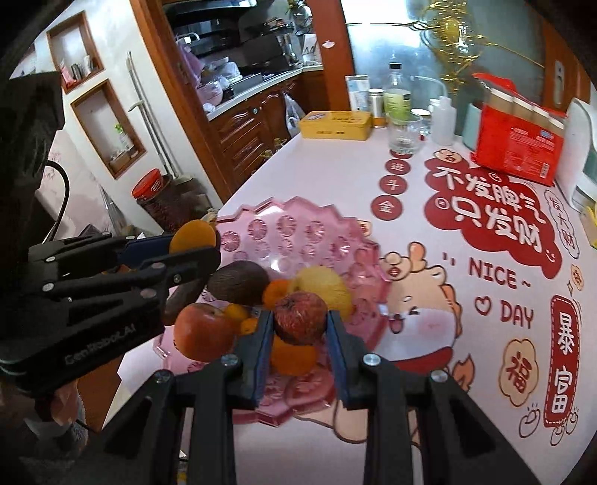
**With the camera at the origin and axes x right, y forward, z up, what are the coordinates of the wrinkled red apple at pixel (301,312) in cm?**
(0.1, 11.0, -2.7)

